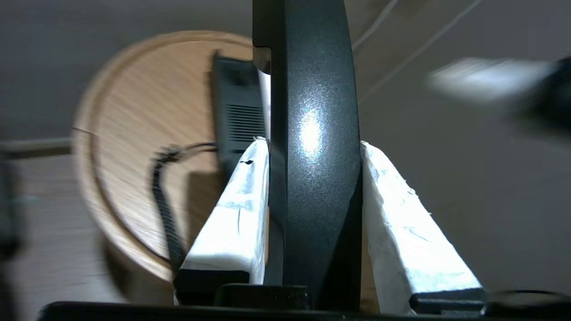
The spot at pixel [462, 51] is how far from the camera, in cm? Roughly 83 cm.
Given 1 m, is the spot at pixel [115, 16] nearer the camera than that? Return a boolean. True
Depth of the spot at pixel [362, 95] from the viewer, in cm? I'd say 115 cm.
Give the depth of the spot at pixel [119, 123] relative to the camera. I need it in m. 0.35 m.
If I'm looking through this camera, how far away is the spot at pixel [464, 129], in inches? Estimated at 34 in.
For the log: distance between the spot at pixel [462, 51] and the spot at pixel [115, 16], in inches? I'd say 34 in.
